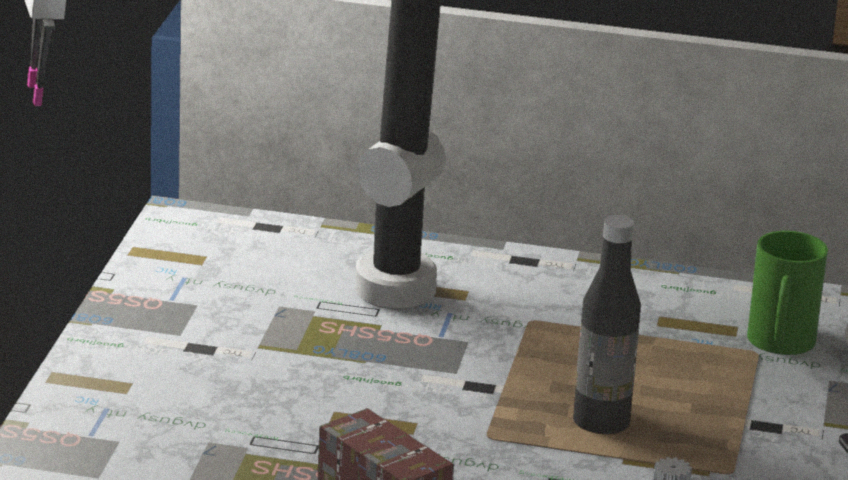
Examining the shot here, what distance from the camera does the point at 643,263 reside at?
3258 millimetres

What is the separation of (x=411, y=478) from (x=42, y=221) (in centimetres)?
213.2

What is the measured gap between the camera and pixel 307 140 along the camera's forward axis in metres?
3.468

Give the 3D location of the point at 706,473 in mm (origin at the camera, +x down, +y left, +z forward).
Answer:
(237, -286, 2844)

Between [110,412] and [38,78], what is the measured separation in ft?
1.809

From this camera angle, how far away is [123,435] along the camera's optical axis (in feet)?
9.365

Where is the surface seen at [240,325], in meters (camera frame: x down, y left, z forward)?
(0.094, 0.201, 3.076)

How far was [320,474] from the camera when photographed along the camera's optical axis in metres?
2.773

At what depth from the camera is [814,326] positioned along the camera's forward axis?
3.078 m

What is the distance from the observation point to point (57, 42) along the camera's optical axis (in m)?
5.381

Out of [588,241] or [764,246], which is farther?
[588,241]

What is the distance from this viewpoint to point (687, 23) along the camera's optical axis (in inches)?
221.52

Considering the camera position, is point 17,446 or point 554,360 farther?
point 554,360

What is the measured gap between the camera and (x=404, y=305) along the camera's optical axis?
10.242 ft

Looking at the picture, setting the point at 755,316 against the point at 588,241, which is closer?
the point at 755,316

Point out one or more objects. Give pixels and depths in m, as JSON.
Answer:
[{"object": "bottle", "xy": [609, 336], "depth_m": 2.849}]

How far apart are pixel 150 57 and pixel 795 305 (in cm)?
250.3

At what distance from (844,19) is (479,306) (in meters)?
2.562
